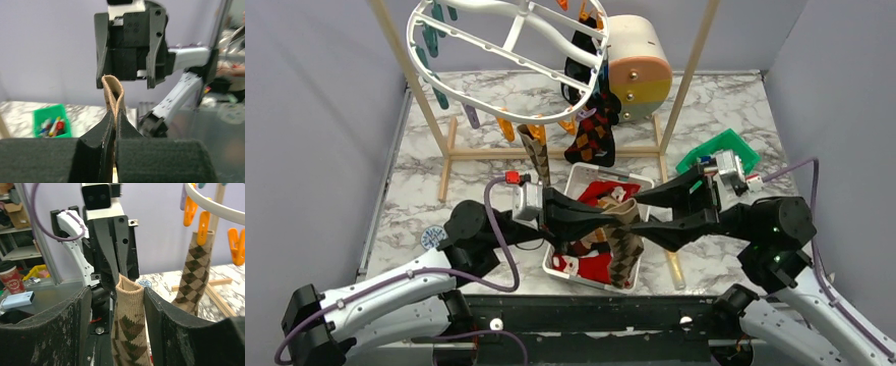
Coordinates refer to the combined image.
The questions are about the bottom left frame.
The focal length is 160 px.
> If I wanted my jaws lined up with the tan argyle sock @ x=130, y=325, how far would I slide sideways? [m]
0.012 meters to the right
